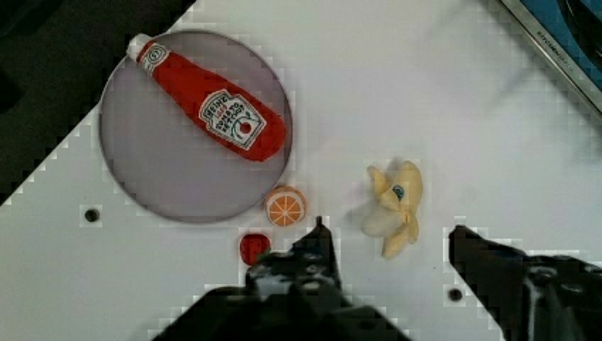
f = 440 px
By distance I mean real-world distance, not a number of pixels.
From the spot at pixel <2, 274>, how far is the spot at pixel <48, 196>? Use a full sentence.
Answer:
The spot at pixel <2, 274> and the spot at pixel <48, 196> sit about 115 mm from each other.
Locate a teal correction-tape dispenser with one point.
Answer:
I can't find the teal correction-tape dispenser in this picture.
i need the depth for the spot at pixel <117, 206>
Use a full sentence.
Answer:
Measured from the camera, the spot at pixel <117, 206> is 565 mm away.
The orange slice — depth? Use a full sentence.
Answer:
From the lens, the orange slice is about 544 mm away.
